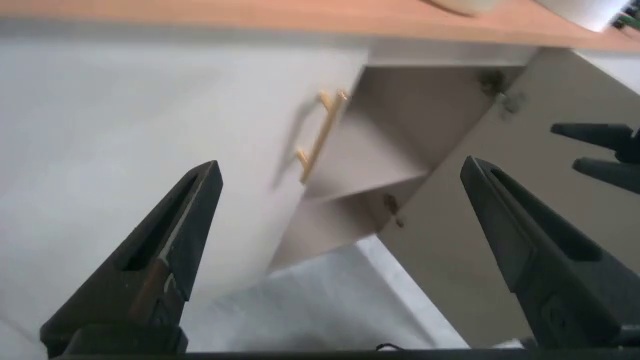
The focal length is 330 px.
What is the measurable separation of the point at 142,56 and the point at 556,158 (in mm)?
627

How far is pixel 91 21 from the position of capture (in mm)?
182

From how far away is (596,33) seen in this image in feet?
1.69

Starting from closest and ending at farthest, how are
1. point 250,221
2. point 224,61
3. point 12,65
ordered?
point 12,65
point 224,61
point 250,221

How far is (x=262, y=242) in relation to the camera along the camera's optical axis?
0.59 meters

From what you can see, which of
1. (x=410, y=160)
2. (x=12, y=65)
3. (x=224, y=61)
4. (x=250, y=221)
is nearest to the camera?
(x=12, y=65)

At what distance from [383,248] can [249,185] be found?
75.1 cm

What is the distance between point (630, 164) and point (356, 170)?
1.373ft

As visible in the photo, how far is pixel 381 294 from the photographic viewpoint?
971 mm

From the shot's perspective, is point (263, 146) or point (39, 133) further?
point (263, 146)

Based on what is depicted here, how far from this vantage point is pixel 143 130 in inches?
10.65

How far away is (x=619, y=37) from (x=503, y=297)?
542mm

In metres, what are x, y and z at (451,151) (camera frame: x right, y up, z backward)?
(0.288, 0.073, -0.715)

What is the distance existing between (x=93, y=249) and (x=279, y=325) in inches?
22.17

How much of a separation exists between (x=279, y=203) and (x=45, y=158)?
0.29m

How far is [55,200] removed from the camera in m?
0.29

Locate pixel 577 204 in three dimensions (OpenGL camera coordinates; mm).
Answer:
(442, -34, -554)

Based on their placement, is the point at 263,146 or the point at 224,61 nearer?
the point at 224,61

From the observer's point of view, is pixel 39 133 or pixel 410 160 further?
pixel 410 160

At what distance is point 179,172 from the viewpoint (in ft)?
1.09

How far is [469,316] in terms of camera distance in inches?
31.68

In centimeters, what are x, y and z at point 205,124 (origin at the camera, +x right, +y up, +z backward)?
(-10.5, 5.5, -29.8)

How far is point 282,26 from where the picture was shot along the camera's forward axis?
0.23m
